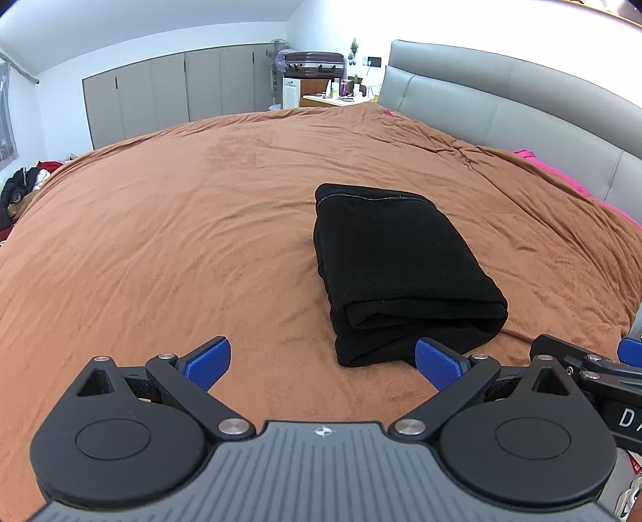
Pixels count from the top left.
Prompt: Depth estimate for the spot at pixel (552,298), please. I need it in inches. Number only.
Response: 14.8

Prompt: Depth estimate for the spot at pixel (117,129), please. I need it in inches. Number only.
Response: 108.2

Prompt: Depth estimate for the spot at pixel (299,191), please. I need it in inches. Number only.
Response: 24.1

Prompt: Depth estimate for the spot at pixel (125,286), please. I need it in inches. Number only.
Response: 13.5

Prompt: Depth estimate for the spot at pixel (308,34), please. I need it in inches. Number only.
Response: 103.7

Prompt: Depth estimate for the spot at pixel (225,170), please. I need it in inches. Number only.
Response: 27.6

